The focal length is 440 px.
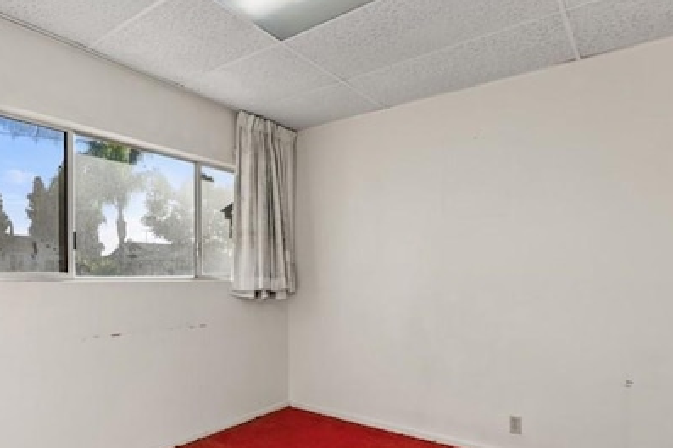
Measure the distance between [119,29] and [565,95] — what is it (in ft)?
8.68

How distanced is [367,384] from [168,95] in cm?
266

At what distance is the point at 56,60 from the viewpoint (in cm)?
248

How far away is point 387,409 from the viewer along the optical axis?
3423 mm

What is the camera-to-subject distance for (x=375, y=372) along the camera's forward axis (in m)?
3.51

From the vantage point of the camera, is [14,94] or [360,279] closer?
[14,94]

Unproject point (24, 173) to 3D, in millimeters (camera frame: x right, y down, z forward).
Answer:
(-1762, -276, 2371)

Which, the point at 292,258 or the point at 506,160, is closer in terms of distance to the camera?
the point at 506,160

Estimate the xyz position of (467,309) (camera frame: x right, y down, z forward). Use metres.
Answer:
(0.90, 0.62, 3.18)

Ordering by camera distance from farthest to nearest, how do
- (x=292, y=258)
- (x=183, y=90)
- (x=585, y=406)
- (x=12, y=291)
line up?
(x=292, y=258)
(x=183, y=90)
(x=585, y=406)
(x=12, y=291)

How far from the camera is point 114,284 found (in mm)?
2644

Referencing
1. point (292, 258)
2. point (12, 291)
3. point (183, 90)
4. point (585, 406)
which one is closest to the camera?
point (12, 291)

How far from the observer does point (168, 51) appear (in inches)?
104

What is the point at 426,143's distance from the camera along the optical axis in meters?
3.47

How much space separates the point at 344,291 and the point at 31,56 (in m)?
2.65

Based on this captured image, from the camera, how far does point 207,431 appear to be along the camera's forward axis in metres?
3.09

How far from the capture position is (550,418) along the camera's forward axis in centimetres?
281

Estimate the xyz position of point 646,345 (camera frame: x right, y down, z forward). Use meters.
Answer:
(1.73, 0.70, 2.61)

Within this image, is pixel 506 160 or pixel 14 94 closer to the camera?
pixel 14 94

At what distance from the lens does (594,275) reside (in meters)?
2.79

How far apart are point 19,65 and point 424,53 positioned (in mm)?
2259

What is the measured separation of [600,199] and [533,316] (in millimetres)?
804

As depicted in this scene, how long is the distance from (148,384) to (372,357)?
1733 millimetres
